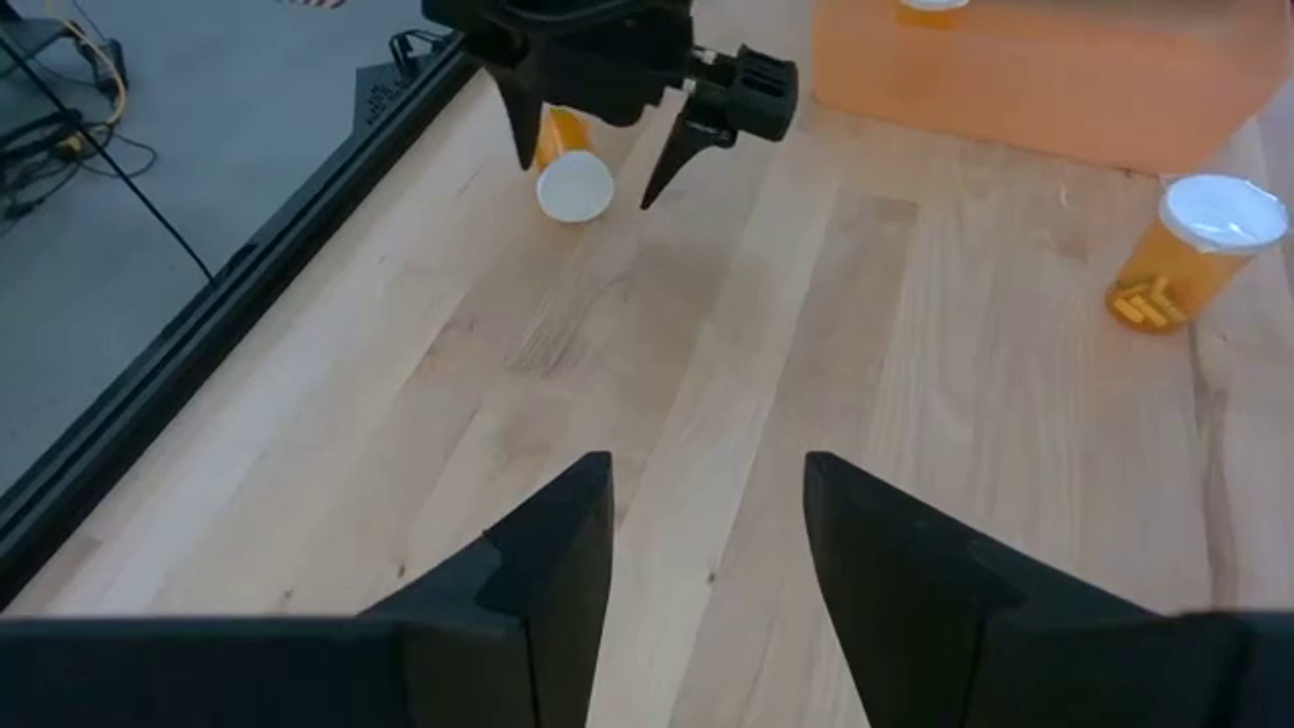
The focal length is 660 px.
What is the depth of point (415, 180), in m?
0.443
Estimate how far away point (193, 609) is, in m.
0.289
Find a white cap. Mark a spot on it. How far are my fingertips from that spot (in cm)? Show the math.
Where the fingertips would meet: at (713, 484), depth ≈ 11.0 cm
White cap: at (577, 183), depth ≈ 39.7 cm
Ahead = object depth − fingertip depth = 39.7 − 11.0 = 28.7 cm
Right of the fingertips ≈ -5.6 cm
Down from the fingertips ≈ -13.2 cm
Straight-line distance = √(ahead² + right² + down²) = √(28.7² + (-5.6)² + (-13.2)²) = 32.1 cm
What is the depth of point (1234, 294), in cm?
33.5
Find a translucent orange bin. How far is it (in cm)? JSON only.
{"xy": [1102, 81], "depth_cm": 35.7}
